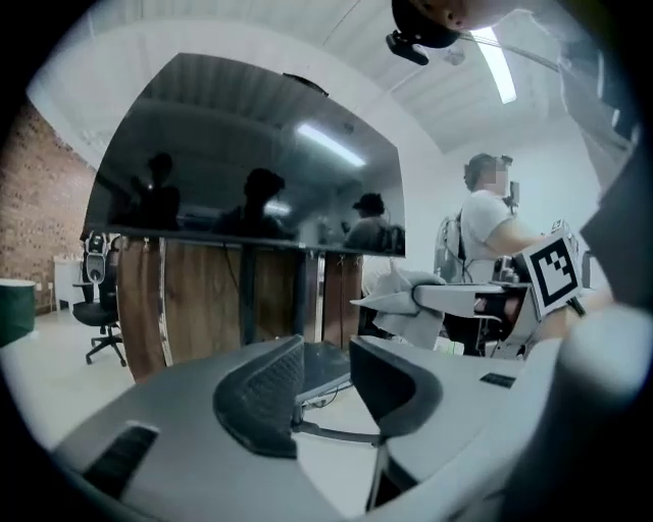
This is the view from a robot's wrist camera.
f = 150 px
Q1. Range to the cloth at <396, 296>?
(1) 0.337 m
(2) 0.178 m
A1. (2)

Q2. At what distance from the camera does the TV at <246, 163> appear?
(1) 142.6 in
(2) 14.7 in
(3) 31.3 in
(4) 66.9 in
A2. (2)

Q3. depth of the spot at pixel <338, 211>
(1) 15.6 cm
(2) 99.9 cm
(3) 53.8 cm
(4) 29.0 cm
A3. (3)

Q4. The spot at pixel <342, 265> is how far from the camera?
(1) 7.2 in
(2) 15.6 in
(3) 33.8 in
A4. (3)

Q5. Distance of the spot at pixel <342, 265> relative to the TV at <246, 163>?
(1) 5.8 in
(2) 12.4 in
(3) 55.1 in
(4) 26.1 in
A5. (4)

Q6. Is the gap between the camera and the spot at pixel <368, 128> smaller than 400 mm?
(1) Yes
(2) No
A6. (2)

